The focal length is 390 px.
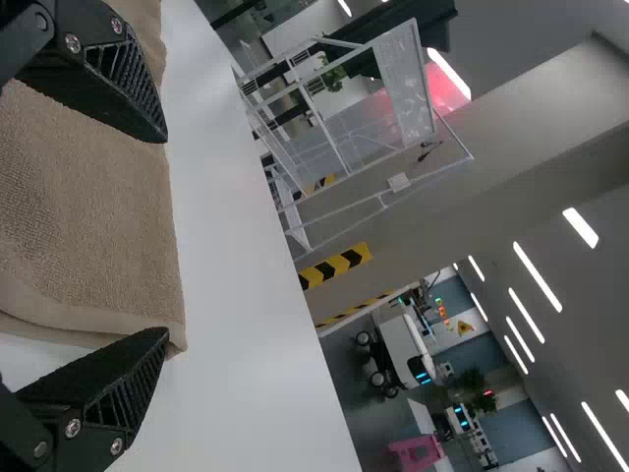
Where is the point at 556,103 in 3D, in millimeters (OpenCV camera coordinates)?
(1446, -793, 2334)

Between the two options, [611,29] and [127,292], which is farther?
[611,29]

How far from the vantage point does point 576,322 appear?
17.389 ft

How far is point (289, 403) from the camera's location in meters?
0.421

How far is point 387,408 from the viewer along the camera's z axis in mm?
4588

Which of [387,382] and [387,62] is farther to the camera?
[387,382]

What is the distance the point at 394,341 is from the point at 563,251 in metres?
2.295

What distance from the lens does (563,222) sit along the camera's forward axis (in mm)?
4219

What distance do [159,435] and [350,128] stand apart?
9.316 feet

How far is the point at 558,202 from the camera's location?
2.671 m

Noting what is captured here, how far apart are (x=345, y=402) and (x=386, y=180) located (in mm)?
1943

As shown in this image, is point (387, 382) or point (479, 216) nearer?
point (479, 216)

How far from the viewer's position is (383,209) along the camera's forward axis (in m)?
2.457

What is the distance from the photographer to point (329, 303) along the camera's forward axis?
2852mm

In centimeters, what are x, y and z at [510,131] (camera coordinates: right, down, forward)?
(118.4, -63.5, 237.8)

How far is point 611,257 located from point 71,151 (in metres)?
4.498

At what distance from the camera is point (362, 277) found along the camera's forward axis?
8.786 ft

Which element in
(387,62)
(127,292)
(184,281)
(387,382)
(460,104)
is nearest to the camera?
(127,292)

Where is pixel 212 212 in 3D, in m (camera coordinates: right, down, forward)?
(-0.131, -0.026, 0.479)

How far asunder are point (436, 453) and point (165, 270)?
4.224 meters

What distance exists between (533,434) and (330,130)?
8972mm

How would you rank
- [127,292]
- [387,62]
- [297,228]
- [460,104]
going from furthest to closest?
1. [460,104]
2. [297,228]
3. [387,62]
4. [127,292]

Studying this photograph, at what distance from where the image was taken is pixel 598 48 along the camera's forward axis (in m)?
2.381
